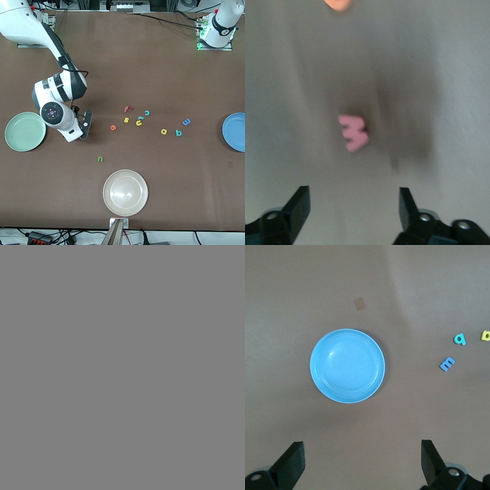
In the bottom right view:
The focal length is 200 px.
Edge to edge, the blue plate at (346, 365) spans 19.8 centimeters.
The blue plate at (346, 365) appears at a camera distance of 53.9 centimeters.
